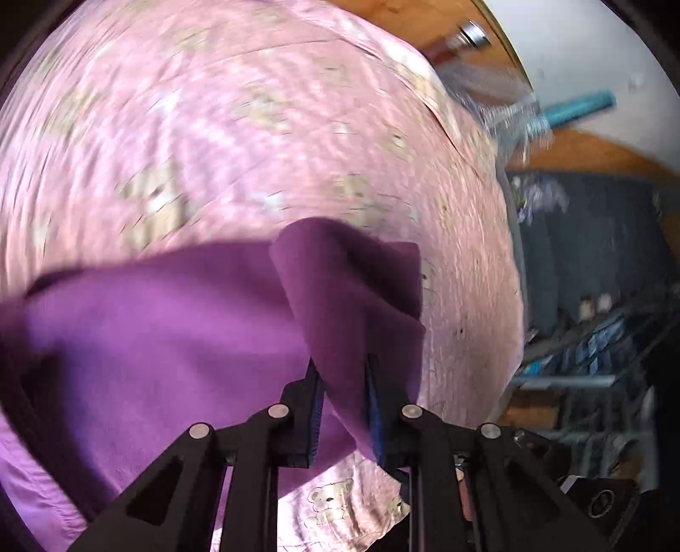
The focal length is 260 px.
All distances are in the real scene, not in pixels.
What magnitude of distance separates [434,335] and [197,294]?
0.27 m

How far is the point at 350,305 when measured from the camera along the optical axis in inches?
5.17

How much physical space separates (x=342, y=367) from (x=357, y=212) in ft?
0.54

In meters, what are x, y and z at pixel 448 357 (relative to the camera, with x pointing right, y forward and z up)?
(0.146, 0.329, -0.091)

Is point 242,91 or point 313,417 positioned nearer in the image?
point 313,417

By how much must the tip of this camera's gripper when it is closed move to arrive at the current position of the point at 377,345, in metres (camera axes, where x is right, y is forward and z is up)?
(0.020, 0.008, 0.005)

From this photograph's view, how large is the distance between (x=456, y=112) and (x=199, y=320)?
63.0cm

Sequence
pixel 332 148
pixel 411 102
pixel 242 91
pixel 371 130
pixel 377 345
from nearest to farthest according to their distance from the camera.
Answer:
pixel 377 345, pixel 242 91, pixel 332 148, pixel 371 130, pixel 411 102

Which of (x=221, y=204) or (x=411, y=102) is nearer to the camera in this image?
(x=221, y=204)

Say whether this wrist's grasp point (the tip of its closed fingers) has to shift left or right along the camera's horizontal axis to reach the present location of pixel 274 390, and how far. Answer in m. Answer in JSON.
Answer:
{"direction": "left", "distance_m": 0.046}

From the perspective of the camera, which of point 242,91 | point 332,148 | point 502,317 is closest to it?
point 242,91

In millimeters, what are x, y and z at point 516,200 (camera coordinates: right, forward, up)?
(1128, 1336, 592)

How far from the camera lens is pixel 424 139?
34.6 cm

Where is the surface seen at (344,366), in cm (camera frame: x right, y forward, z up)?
(0.1, 11.6, -3.4)

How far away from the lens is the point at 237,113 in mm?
163

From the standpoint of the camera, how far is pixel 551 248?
52.35 inches

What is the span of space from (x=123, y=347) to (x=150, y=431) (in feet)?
0.19

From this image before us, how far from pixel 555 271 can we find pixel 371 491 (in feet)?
6.10

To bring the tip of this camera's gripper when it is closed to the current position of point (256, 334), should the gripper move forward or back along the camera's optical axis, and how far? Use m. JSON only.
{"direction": "forward", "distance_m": 0.031}

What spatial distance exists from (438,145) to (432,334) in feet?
1.04

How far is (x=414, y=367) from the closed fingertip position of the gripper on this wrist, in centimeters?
6.0

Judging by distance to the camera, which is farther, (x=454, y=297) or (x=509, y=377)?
(x=509, y=377)

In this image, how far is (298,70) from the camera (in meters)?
0.20

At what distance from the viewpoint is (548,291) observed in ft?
4.49

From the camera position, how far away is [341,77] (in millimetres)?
241

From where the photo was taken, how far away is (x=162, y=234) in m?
0.13

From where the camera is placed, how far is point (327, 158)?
0.22 meters
